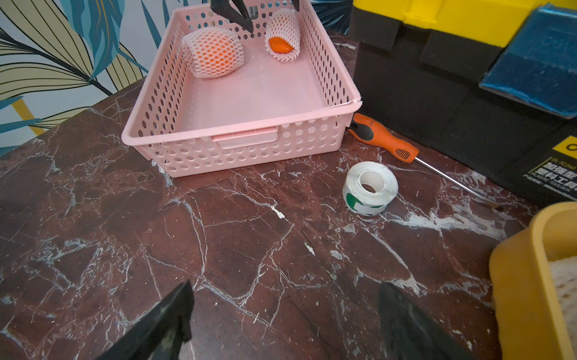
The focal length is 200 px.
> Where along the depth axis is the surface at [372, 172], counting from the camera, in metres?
0.232 m
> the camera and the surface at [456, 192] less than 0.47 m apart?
yes
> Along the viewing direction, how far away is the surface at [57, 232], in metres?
0.252 m
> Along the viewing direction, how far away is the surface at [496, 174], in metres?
0.231 m
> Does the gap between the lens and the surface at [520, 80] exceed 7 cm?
yes
